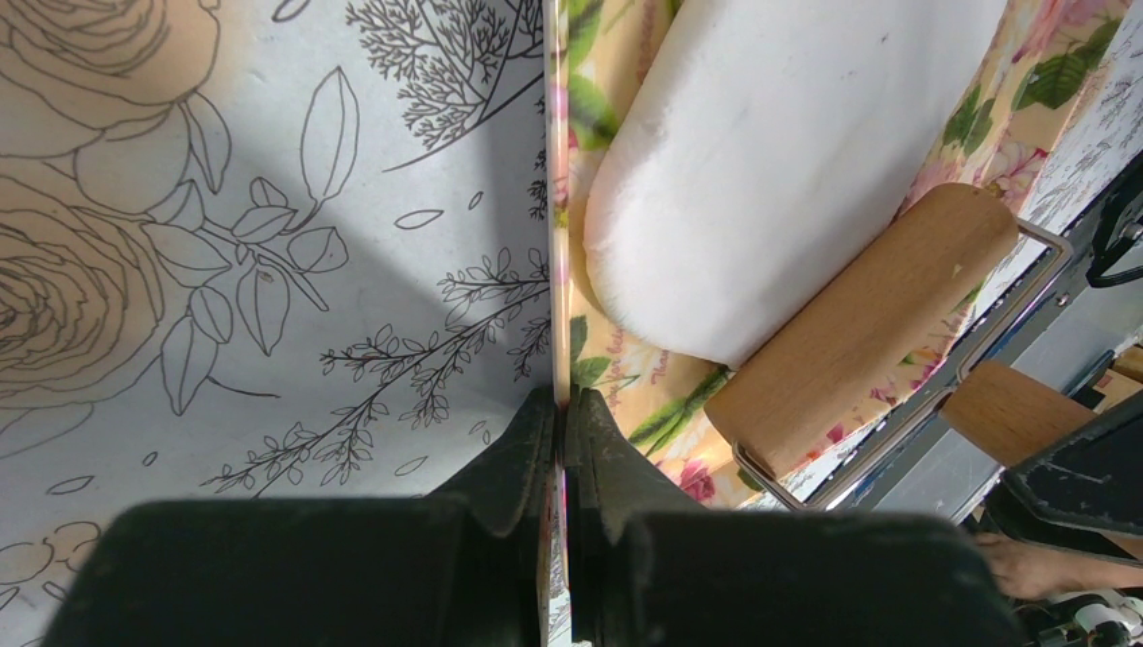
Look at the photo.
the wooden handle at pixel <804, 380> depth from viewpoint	6.7 inches.
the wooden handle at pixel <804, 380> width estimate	1.2 inches.
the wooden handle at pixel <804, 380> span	4.0 inches.
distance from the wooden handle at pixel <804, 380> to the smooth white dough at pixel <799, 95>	3.3 inches.
